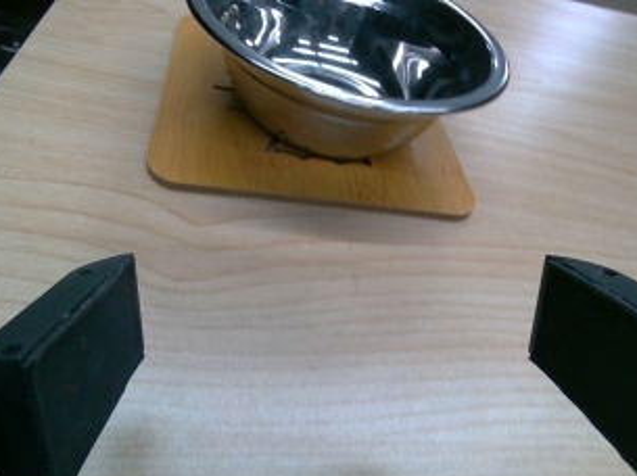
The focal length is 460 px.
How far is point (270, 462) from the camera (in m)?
0.118
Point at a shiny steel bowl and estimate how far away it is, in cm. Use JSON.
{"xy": [354, 67], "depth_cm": 23.7}
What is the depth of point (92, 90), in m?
0.200
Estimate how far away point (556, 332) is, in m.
0.091
